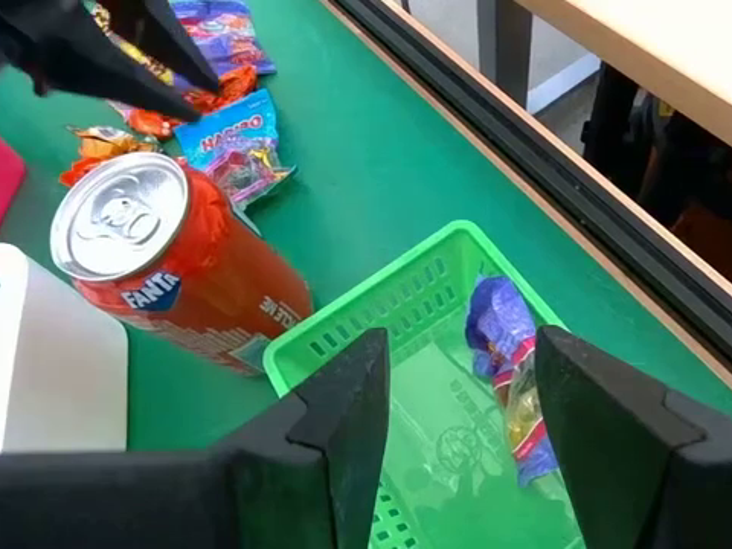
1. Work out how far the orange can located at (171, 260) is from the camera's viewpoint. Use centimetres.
approximately 18.1cm
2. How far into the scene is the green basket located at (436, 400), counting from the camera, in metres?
approximately 0.248m
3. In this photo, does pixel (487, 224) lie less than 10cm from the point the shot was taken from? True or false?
false
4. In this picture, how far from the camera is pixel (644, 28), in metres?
approximately 0.295m
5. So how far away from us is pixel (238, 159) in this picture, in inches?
approximately 13.1in
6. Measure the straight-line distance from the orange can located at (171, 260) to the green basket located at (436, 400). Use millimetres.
approximately 141mm
